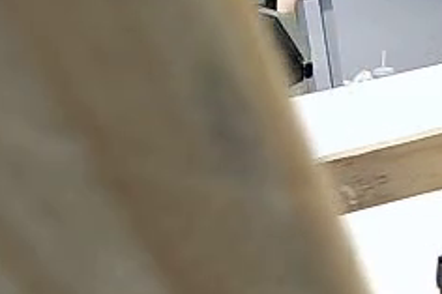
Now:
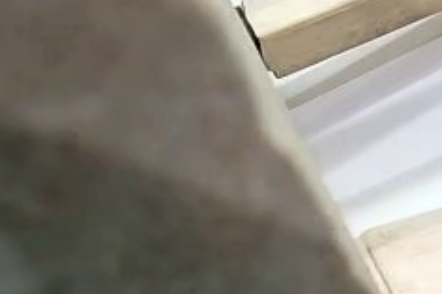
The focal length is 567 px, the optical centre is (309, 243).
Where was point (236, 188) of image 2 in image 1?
moved
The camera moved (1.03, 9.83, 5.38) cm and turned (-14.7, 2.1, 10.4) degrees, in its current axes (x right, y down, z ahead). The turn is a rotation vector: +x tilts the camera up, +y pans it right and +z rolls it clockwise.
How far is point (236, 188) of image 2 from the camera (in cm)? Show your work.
Same point in image 1: it moved, so can't triangulate
Estimated depth ~ 4.2 cm
